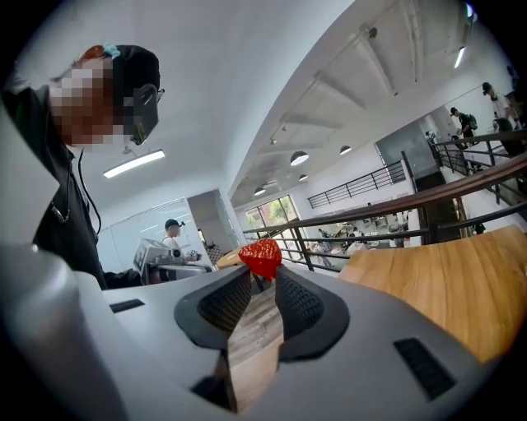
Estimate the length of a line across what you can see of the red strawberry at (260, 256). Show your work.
Real size ~ 3.6 cm
Edge pixels: (254, 243), (272, 279)
Size in pixels = sqrt((272 - 254)**2 + (279 - 243)**2) = 40 px
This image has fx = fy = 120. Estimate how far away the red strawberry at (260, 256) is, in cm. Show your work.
Depth = focal length * real size / size in pixels = 120 * 3.6 / 40 = 10.8 cm
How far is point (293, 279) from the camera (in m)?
0.076
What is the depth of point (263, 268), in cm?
10.2
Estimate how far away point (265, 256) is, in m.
0.102
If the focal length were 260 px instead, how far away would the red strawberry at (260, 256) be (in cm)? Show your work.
Depth = focal length * real size / size in pixels = 260 * 3.6 / 40 = 23.4 cm
